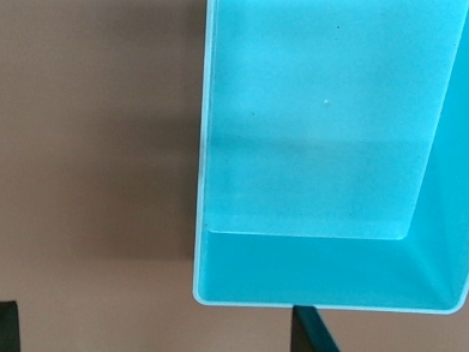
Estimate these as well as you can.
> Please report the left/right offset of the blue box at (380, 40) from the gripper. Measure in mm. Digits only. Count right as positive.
184
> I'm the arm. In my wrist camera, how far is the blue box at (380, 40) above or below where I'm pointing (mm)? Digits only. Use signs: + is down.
-126
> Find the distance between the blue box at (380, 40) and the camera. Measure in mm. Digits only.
415
